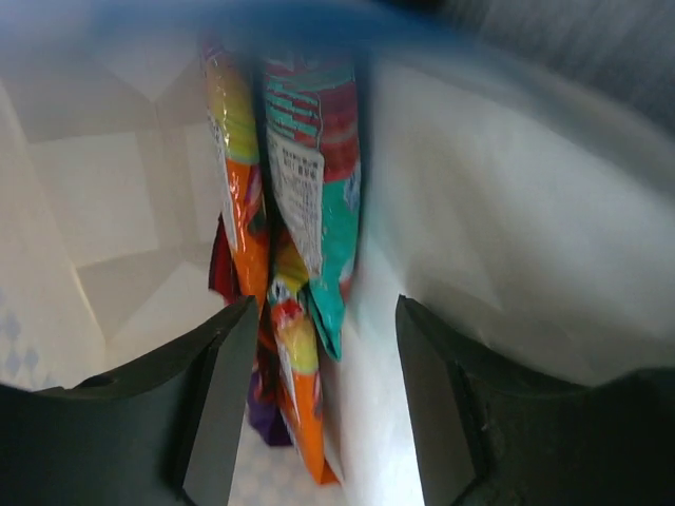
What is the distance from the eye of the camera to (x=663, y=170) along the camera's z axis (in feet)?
0.220

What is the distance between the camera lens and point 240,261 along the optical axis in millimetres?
190

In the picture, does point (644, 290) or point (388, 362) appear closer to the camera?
point (644, 290)

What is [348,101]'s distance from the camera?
13.6cm

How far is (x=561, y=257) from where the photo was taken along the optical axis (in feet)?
0.290

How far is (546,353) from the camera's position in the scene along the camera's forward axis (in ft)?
0.313

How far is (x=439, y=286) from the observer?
133 millimetres

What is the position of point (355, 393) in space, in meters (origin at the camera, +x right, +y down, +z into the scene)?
(0.013, 0.073, 0.223)

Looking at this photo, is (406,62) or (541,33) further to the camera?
(406,62)

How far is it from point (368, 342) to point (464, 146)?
110mm

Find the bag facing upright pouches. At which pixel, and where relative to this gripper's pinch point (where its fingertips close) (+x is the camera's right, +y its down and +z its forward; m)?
(313, 158), offset (-0.004, -0.053, -0.004)

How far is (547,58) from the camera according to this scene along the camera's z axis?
82 mm

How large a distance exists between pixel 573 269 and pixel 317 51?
9.9cm

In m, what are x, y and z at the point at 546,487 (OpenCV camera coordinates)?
(0.028, 0.030, 0.054)

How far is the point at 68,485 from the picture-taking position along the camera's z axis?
50 mm

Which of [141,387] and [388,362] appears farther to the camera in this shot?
[388,362]

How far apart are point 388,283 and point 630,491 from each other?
0.125 metres

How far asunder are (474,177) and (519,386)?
0.058 metres
